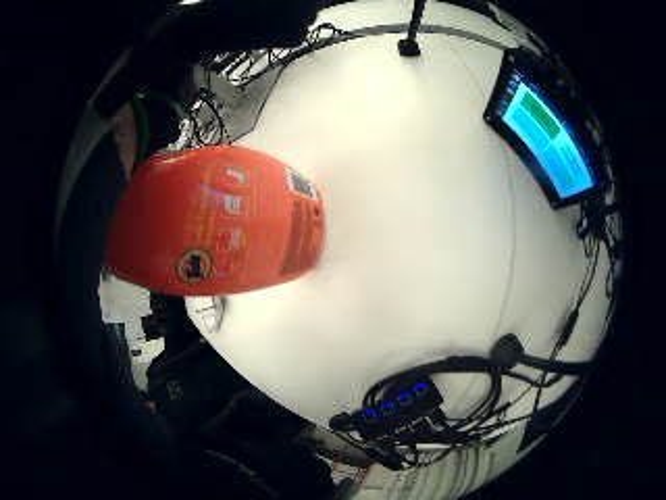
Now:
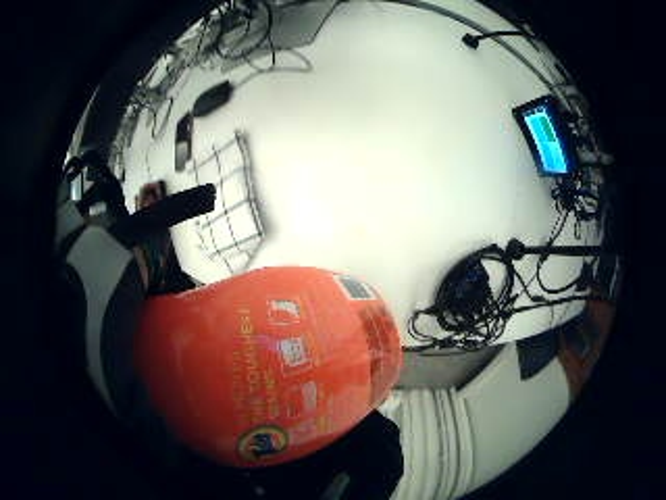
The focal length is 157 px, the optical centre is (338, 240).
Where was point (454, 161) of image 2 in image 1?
[378, 238]
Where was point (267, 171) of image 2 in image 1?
hidden
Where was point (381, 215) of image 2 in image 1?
[297, 309]
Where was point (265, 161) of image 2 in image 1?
hidden
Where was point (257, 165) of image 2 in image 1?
hidden
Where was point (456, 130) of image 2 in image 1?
[381, 188]
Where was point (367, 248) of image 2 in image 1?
[291, 338]
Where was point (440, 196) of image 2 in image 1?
[358, 291]
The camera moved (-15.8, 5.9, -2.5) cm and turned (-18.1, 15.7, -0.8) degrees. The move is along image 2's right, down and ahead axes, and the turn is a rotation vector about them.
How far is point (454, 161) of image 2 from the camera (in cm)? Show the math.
Match in image 1: (378, 238)
Lens distortion: too large to triangulate
Depth by eye ~ 16.4 cm
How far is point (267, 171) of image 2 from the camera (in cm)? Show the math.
Match in image 1: hidden, so can't triangulate
Depth by eye ~ 21.4 cm
